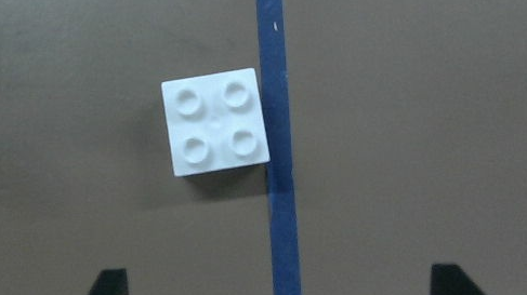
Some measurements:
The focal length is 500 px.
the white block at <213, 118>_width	31 millimeters
